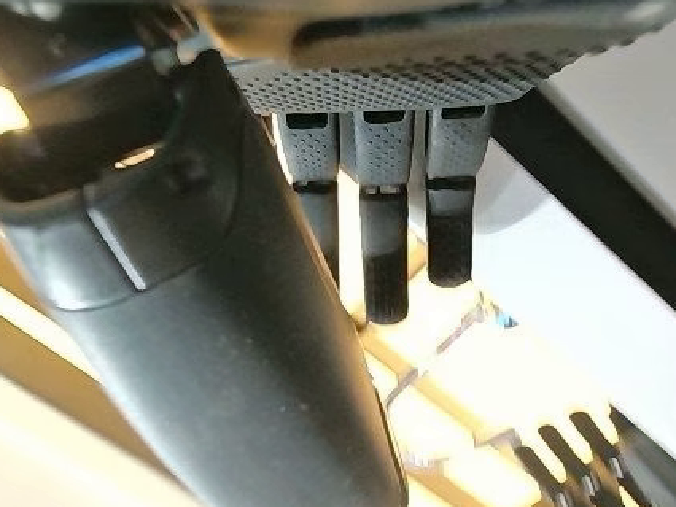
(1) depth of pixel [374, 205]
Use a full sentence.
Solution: In this image, the depth of pixel [374, 205] is roughly 15.2 centimeters.
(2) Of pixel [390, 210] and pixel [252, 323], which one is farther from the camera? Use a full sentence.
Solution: Between pixel [390, 210] and pixel [252, 323], the one that lies farther from the camera is pixel [390, 210].
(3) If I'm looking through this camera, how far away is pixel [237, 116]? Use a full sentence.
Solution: Relative to the camera, pixel [237, 116] sits at a depth of 5.8 centimeters.
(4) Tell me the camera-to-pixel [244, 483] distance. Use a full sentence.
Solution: From the lens, pixel [244, 483] is about 7.3 centimeters away.
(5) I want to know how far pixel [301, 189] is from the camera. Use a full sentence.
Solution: The estimated depth of pixel [301, 189] from the camera is 14.3 centimeters.
